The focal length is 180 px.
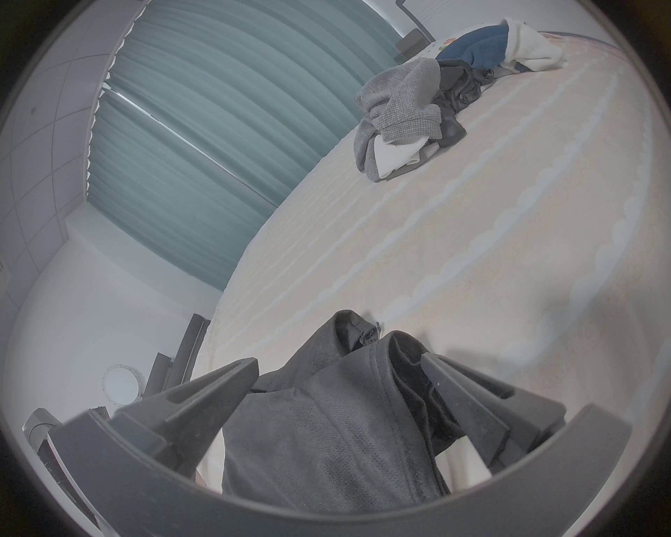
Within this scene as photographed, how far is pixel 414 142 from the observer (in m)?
0.195

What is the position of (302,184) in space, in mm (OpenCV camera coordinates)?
(-187, -489, 993)

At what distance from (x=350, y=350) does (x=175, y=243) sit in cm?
254.2

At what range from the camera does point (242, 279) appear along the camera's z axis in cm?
75.5

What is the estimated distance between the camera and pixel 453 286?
0.117 metres

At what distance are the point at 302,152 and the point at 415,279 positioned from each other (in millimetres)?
1489

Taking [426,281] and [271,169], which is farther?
[271,169]

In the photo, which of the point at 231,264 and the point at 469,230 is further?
the point at 231,264

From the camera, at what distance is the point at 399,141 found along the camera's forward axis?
0.213 metres

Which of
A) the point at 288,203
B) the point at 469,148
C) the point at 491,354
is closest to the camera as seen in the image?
the point at 491,354

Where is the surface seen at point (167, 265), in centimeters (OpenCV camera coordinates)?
(-223.2, -4.4, 187.6)

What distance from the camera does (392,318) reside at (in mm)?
143

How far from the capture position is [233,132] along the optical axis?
109.5 centimetres

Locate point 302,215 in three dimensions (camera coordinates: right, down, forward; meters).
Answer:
(-0.101, -0.164, 0.547)

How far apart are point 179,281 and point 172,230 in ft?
2.294

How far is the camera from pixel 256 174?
4.476ft

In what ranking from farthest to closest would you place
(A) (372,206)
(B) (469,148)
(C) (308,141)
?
(C) (308,141) → (A) (372,206) → (B) (469,148)

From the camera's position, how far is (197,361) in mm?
707

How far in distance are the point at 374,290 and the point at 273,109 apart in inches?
60.49

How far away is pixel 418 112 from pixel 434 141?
50 mm

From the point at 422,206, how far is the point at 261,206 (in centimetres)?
166.7

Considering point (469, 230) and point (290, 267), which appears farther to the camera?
point (290, 267)

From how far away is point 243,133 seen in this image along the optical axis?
1.114 meters
